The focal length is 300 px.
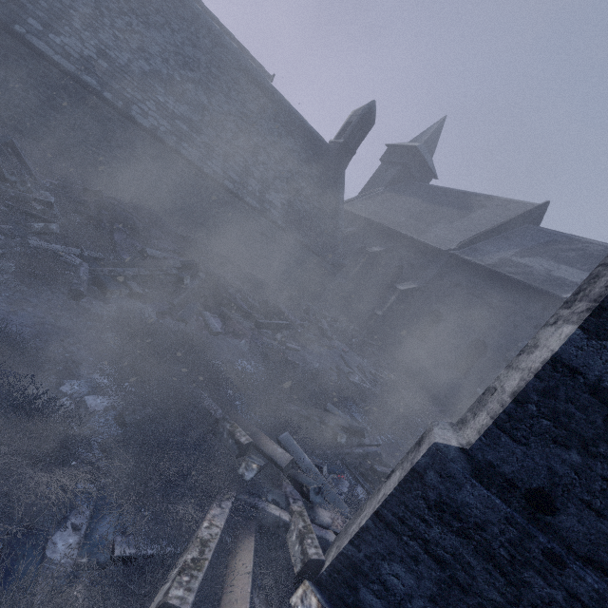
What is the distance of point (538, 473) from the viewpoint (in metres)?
2.26

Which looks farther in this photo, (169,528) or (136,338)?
(136,338)

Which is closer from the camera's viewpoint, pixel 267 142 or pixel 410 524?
pixel 410 524

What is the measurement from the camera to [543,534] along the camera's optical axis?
2.25m

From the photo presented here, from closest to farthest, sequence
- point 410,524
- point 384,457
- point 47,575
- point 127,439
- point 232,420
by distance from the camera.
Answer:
point 47,575, point 410,524, point 127,439, point 232,420, point 384,457

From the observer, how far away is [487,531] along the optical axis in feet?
7.62

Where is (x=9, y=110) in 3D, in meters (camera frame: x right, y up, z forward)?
(-9.50, 6.25, 9.82)

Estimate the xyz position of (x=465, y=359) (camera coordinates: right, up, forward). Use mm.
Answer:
(7926, -2719, 14875)

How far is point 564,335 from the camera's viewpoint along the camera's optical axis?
229 cm

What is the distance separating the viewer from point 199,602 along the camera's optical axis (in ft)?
7.70

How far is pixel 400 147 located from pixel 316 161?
14216 millimetres

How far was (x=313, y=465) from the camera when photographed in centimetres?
437

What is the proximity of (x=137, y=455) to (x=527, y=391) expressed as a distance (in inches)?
137

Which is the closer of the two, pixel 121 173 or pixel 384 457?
pixel 384 457

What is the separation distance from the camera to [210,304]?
26.1 ft

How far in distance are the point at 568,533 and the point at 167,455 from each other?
3.47 metres

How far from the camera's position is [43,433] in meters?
2.46

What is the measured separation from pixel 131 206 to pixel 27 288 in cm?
666

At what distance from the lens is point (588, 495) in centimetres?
216

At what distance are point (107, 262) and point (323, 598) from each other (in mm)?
6400

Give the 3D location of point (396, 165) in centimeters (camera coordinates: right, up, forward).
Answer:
(867, 1294, 2847)

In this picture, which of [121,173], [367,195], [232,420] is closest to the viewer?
[232,420]

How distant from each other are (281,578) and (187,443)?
1626 mm
